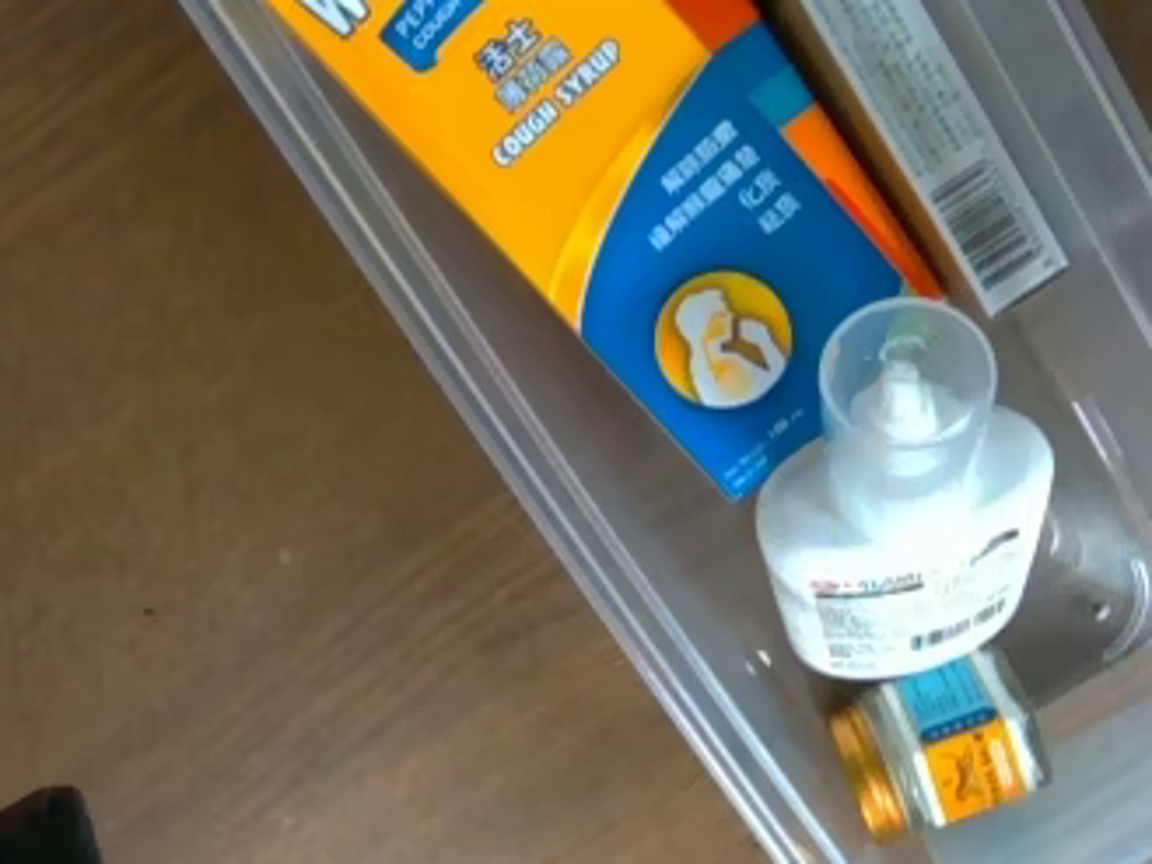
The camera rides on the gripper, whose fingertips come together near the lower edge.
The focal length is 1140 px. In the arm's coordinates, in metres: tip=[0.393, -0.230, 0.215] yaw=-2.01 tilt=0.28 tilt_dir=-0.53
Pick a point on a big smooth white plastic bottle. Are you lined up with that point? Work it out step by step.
Big smooth white plastic bottle: pixel (898, 512)
Going straight down, the gripper lands at: (641, 427)
Gap right in the picture ≈ 0.047 m
Gap up in the picture ≈ 0.000 m
Picture right, in the arm's axes = (cos(yaw), sin(yaw)) = (cos(-2.01), sin(-2.01)) = (-0.425, -0.905)
Picture up, in the arm's axes = (-sin(yaw), cos(yaw)) = (0.905, -0.425)
Move = gap right × picture right + gap up × picture up = 0.047 × (-0.425, -0.905) + 0.000 × (0.905, -0.425) = (-0.020, -0.043) m
New position = tip + move = (0.393, -0.230) + (-0.020, -0.043) = (0.373, -0.273) m
Distance to move = √((-0.020)² + (-0.043)²) = 0.047 m
Lined up (within 0.02 m)? 0.047 ≥ 0.02, so no
